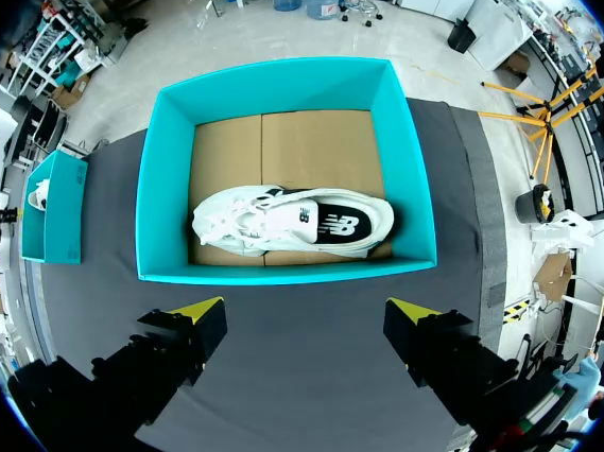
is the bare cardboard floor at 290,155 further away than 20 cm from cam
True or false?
true
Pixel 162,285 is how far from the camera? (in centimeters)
36.8 cm
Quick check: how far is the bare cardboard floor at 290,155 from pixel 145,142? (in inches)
9.5 in
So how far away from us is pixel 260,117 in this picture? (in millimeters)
385 mm
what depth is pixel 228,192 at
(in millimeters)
327 mm
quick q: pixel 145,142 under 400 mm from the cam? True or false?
true
